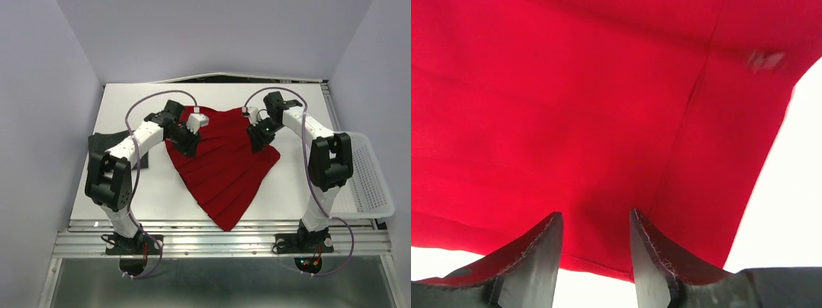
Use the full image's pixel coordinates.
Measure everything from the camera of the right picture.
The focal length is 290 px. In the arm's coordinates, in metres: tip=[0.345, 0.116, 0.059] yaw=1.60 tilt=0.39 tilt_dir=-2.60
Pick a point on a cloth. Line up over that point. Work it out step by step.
Cloth: pixel (554, 111)
Spot straight below the gripper: (601, 204)
Gap right in the picture ≈ -0.028 m
Gap up in the picture ≈ 0.048 m
Picture right, in the arm's axes = (cos(yaw), sin(yaw)) = (cos(1.60), sin(1.60)) = (-0.029, 1.000)
Picture up, in the arm's axes = (-sin(yaw), cos(yaw)) = (-1.000, -0.029)
Move = gap right * picture right + gap up * picture up = -0.028 * (-0.029, 1.000) + 0.048 * (-1.000, -0.029) = (-0.047, -0.029) m
Target = tip + move = (0.345, 0.116) + (-0.047, -0.029) = (0.298, 0.087) m
Length of the move = sqrt((-0.047)^2 + (-0.029)^2) = 0.055 m
Lined up before the move (within 0.02 m)? 0.055 >= 0.02, so no
